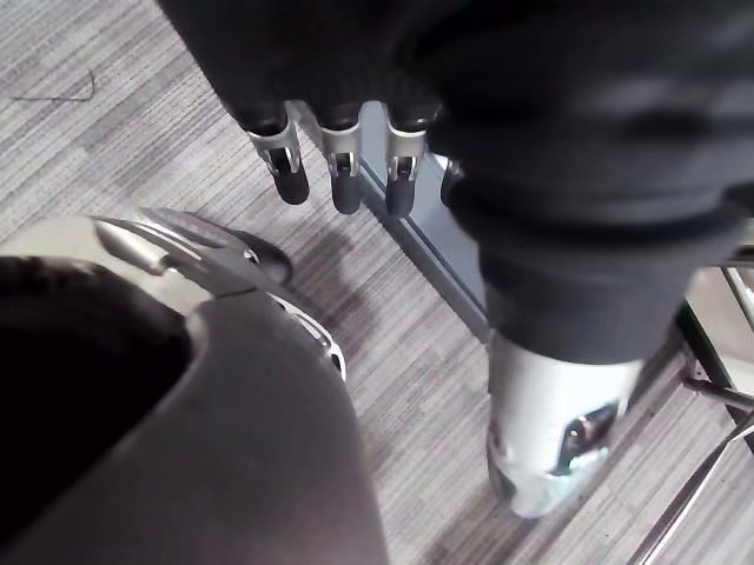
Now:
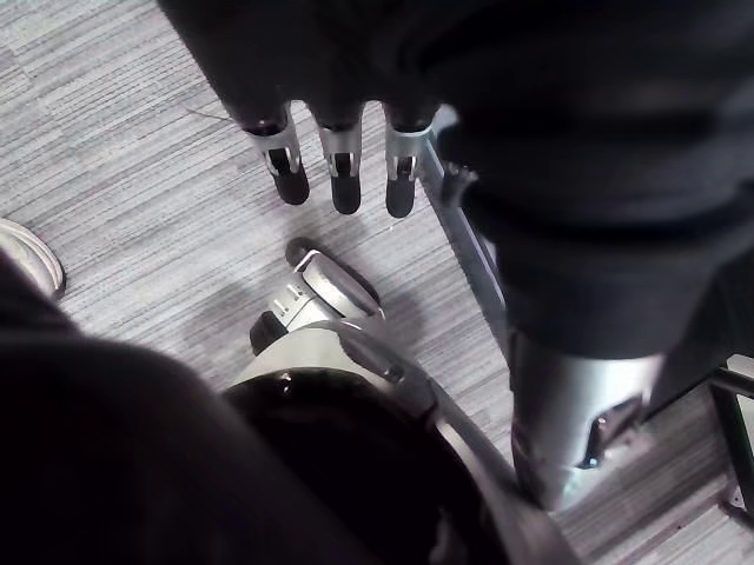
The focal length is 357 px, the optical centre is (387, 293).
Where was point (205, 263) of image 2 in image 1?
hidden
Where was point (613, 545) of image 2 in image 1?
hidden
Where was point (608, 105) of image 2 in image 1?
on the gripper
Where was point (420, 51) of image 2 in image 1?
on the gripper
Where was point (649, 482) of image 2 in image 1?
hidden
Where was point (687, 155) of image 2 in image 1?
on the gripper
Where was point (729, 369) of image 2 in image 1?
hidden
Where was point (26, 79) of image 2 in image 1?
out of view
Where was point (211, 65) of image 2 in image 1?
on the gripper
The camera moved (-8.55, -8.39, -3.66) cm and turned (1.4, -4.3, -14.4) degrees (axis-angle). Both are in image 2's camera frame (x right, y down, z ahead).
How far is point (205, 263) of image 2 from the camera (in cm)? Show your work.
In image 1: hidden, so can't triangulate
Depth by eye: about 58.3 cm
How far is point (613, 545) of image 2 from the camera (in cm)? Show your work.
In image 1: hidden, so can't triangulate
Depth by eye: about 76.2 cm
